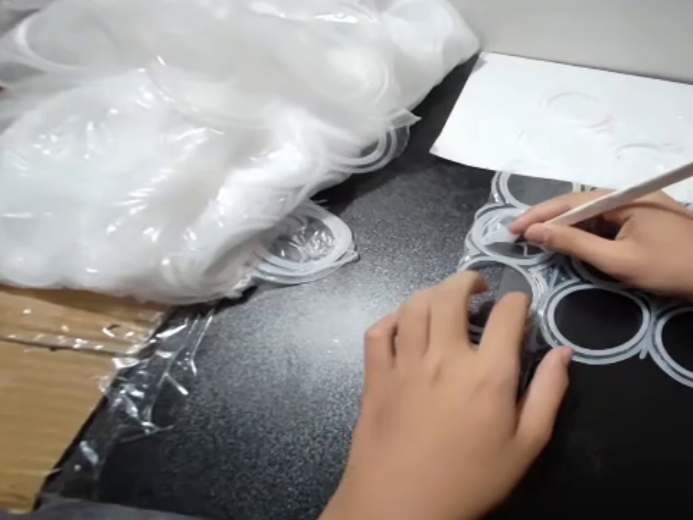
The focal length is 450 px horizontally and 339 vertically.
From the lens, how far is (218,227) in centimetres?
29.8

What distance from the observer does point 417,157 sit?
0.359 metres

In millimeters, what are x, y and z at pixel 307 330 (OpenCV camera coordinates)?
(-20, 57, 300)

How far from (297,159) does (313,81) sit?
2.77 inches

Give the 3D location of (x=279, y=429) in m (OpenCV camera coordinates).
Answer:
(-0.031, 0.121, 0.273)

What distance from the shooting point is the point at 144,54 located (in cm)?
30.2

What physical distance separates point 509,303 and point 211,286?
0.178 m

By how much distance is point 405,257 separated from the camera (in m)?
0.313

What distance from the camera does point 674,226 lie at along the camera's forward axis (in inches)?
7.89

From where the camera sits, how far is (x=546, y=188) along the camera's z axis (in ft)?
1.041

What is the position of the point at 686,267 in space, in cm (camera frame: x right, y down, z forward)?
(17.7, 0.6, 19.7)

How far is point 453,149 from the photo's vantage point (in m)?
0.349

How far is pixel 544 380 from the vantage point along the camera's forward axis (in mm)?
209

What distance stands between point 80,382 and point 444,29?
0.409 metres

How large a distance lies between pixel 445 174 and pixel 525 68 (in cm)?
18.2

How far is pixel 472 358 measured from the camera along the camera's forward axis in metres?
0.200

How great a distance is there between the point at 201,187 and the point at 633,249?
0.248m

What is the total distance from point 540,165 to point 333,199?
6.34 inches
